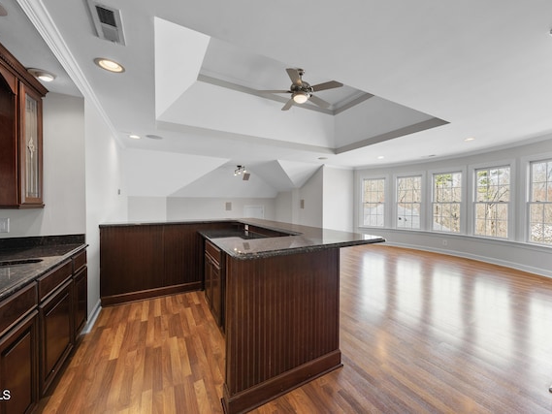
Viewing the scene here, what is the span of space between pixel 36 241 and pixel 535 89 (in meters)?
5.06

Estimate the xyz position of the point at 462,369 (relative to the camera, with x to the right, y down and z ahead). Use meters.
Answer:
(1.46, 1.27, 1.86)

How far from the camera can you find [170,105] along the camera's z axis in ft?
12.5

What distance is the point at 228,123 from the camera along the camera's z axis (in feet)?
14.4

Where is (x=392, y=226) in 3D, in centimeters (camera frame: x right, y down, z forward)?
(335, 56, 695)

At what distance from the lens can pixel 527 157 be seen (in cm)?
438

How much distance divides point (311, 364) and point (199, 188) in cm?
633

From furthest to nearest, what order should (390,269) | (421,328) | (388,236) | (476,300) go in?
1. (388,236)
2. (390,269)
3. (476,300)
4. (421,328)

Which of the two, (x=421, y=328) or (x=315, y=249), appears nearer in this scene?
(x=315, y=249)

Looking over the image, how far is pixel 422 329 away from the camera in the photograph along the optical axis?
2.47 metres

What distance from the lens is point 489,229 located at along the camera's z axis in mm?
5064

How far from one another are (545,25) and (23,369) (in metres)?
3.80

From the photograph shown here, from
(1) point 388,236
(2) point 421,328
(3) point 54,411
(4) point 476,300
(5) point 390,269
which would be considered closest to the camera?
(3) point 54,411

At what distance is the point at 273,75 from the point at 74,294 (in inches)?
147

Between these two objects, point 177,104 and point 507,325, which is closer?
point 507,325

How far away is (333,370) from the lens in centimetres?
191

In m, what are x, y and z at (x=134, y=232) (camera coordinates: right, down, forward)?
(-1.78, 0.32, 3.26)

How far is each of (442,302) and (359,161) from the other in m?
4.12

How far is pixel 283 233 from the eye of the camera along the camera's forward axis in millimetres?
2481

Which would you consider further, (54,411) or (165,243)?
(165,243)

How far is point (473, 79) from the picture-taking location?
7.44ft

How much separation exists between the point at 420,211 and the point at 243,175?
507 centimetres

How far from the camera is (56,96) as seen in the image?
2373 mm
